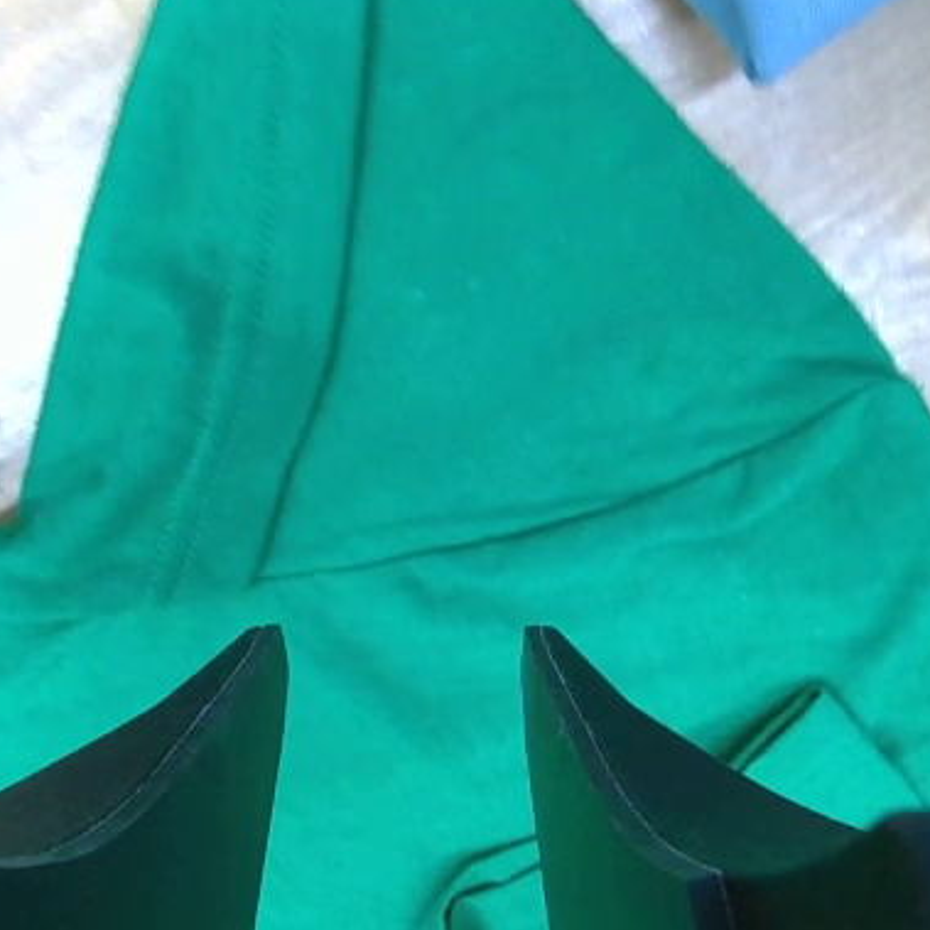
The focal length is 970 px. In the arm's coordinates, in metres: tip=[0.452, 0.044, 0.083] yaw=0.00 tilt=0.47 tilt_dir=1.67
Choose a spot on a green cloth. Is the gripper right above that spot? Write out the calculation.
Green cloth: pixel (445, 359)
Going straight down, the gripper lands at: (426, 494)
Error right in the picture ≈ 0.005 m
Error up in the picture ≈ 0.029 m
Picture right, in the arm's axes = (cos(yaw), sin(yaw)) = (cos(0.00), sin(0.00)) = (1.000, 0.000)
Picture up, in the arm's axes = (-sin(yaw), cos(yaw)) = (0.000, 1.000)
Move = error right × picture right + error up × picture up = 0.005 × (1.000, 0.000) + 0.029 × (0.000, 1.000) = (0.005, 0.029) m
Goal = tip + move = (0.452, 0.044) + (0.005, 0.029) = (0.457, 0.073) m
Distance to move = √(0.005² + 0.029²) = 0.029 m
Lined up (within 0.02 m)? 0.029 ≥ 0.02, so no
